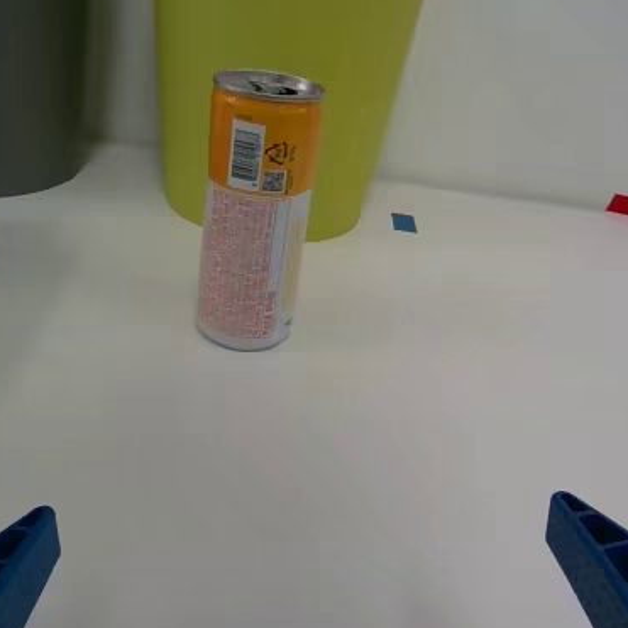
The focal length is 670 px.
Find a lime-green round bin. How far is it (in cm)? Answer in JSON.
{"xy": [297, 21], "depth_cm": 39.0}
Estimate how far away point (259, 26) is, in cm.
39.1
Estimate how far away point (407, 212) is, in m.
0.571
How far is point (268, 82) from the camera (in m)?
0.308
